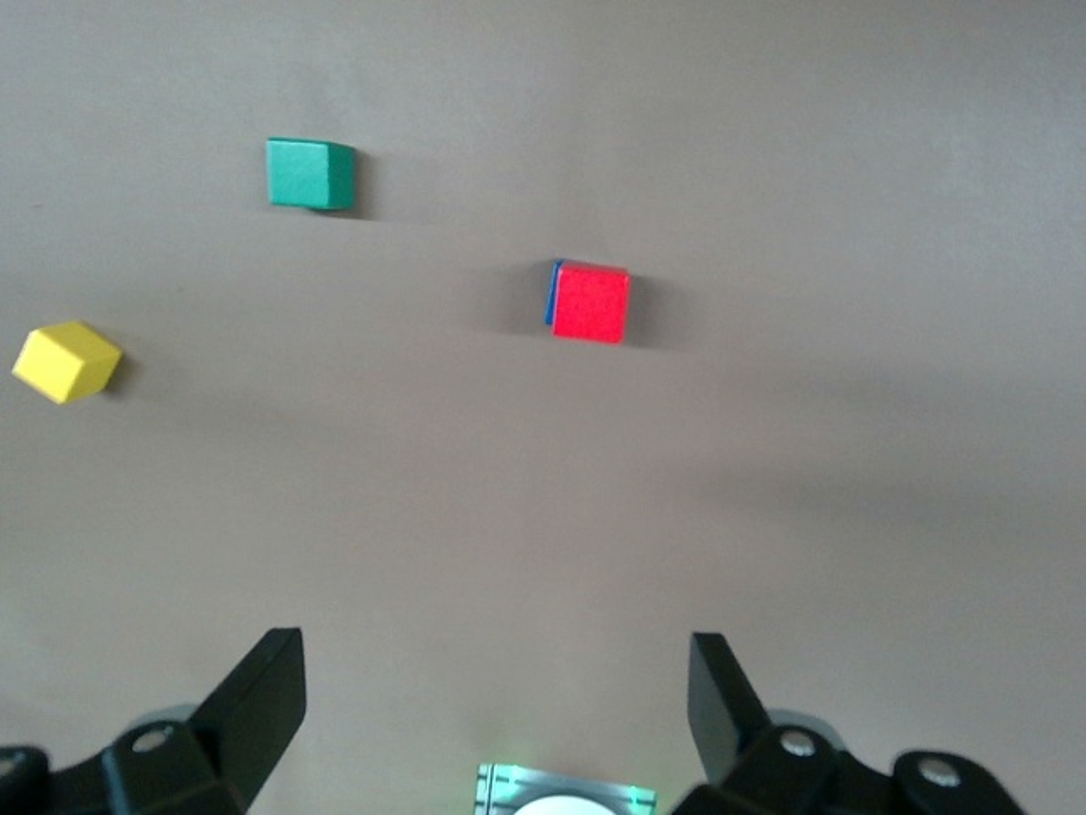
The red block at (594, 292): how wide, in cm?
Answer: About 5.0 centimetres.
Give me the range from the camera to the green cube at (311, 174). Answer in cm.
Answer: Maybe 49.6 centimetres.
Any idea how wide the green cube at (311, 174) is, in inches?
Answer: The green cube at (311, 174): about 2.5 inches.
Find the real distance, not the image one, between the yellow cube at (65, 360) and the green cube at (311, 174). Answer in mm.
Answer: Close to 281 millimetres.
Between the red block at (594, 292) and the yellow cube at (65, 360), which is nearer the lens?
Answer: It's the red block.
